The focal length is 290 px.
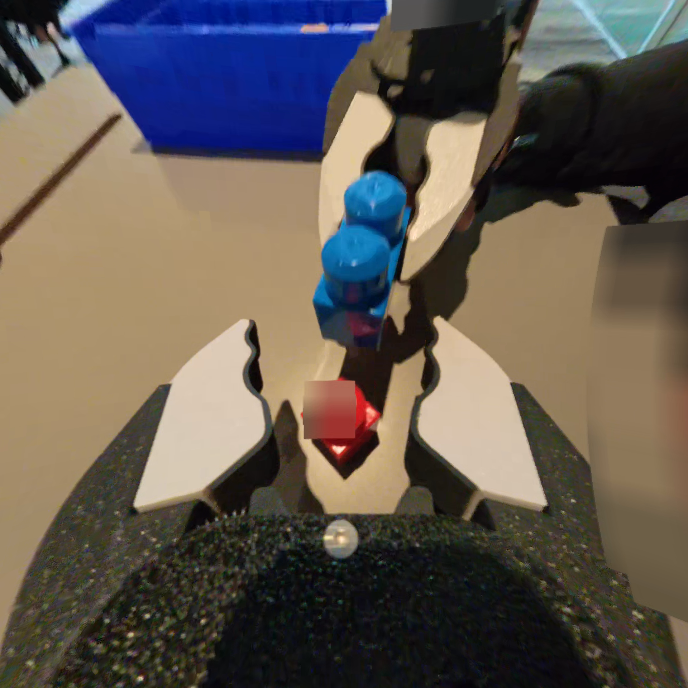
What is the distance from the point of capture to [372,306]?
0.400ft

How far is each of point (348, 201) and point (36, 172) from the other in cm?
44.3

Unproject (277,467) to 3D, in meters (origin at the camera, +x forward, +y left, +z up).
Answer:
(0.078, 0.018, -0.033)

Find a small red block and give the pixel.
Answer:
(363,420)

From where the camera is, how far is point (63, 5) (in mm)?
1696

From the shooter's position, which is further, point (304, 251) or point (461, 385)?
point (304, 251)

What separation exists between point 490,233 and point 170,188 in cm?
33.5

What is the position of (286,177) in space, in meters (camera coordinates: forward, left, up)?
(0.319, 0.063, 0.183)

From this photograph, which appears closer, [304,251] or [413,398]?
[413,398]

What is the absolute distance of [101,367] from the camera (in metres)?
0.215

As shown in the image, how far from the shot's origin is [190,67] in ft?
0.903

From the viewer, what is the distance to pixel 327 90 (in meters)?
0.281

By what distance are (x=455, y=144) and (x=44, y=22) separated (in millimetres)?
3012

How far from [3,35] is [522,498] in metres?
2.742

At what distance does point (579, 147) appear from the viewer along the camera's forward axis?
257mm

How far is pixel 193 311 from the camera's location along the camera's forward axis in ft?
0.776

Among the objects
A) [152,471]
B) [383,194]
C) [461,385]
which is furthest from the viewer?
[383,194]

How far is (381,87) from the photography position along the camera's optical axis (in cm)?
16.2

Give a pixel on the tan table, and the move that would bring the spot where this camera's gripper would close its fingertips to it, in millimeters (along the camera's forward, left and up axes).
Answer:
[130,297], offset (101, 181, 29)
